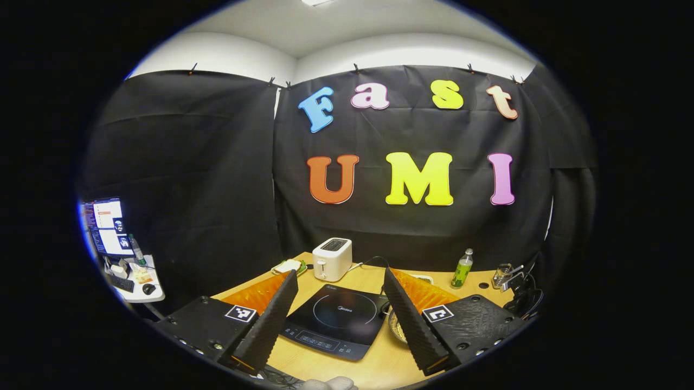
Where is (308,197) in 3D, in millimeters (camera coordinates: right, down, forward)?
(-233, -4, 1060)

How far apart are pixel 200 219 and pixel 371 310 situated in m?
0.99

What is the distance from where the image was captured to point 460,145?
728mm

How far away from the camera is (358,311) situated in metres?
0.44

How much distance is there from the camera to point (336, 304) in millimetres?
480

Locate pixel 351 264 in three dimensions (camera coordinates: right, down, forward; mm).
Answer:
(28, 392, 844)

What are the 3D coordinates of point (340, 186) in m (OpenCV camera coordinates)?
(-0.031, -0.078, 0.985)

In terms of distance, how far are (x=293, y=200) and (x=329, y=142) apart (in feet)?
1.57

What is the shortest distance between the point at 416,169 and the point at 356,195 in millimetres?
362

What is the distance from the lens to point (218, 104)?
731 mm

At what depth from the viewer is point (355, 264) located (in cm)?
87.3

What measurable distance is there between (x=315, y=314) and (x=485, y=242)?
901 millimetres

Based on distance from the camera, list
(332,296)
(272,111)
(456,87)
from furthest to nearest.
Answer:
(272,111) → (456,87) → (332,296)

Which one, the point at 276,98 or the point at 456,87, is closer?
the point at 456,87

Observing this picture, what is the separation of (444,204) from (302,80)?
1.52 m

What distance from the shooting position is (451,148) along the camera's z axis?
751mm

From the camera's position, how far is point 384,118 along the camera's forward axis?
866mm

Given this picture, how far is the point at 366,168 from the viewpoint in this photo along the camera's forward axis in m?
0.93

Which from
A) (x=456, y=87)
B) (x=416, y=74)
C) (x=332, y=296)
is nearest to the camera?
(x=332, y=296)

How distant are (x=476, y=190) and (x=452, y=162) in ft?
0.69

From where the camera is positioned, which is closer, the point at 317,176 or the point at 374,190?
the point at 374,190

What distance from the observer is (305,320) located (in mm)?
383

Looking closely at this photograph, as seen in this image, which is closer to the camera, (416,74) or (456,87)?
(456,87)
